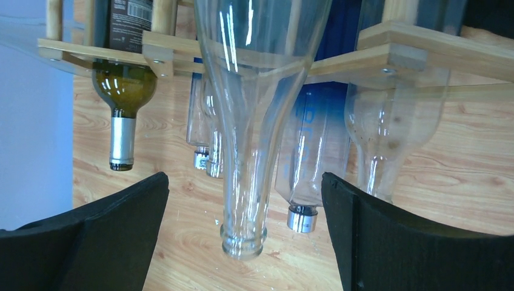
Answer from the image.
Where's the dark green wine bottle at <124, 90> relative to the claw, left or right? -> left
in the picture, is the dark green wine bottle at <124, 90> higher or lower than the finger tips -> higher
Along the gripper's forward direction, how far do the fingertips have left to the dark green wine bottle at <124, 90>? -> about 165 mm
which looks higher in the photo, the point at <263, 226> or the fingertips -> the fingertips
